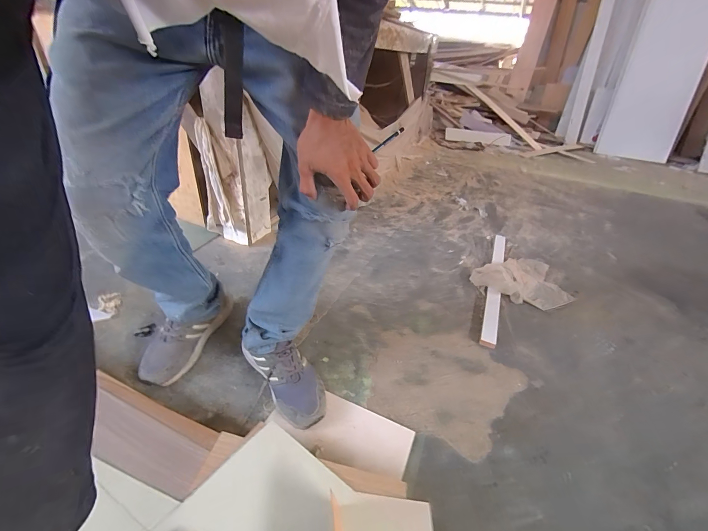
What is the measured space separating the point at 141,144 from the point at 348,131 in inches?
11.43

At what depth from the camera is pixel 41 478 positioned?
24.0 cm

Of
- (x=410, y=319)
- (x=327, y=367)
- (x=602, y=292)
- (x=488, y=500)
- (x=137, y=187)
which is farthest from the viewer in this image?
(x=602, y=292)

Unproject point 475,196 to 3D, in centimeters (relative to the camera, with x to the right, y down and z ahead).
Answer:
(67.8, -38.3, 174.7)

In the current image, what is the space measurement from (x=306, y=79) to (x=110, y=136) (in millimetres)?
261

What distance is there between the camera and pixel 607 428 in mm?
685

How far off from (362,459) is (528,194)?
69.57 inches

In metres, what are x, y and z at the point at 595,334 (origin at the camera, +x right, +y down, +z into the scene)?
(0.706, 0.200, 0.915)

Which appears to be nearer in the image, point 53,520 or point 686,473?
point 53,520

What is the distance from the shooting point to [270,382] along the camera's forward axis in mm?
665

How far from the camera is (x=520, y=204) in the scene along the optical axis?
68.66 inches

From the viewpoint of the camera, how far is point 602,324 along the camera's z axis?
952mm

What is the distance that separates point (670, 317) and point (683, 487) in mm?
612

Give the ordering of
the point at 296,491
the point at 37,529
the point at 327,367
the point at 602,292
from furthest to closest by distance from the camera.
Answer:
the point at 602,292, the point at 327,367, the point at 296,491, the point at 37,529

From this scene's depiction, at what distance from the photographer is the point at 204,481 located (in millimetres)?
491

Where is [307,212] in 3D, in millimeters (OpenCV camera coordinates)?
(-79, -90, 538)

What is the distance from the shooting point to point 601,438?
2.167ft

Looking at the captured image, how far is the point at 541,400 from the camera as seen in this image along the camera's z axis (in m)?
0.73

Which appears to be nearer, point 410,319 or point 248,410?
point 248,410

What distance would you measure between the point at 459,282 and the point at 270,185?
2.536ft

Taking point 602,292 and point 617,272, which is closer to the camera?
point 602,292

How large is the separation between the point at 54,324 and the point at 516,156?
2925 millimetres

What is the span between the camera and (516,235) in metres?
1.40
